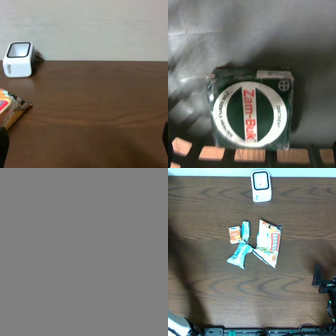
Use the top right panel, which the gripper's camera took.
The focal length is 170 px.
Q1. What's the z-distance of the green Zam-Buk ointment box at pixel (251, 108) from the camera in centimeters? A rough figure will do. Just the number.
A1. 12

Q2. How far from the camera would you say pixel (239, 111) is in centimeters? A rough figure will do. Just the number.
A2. 13

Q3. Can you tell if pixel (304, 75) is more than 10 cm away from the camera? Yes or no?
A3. Yes.

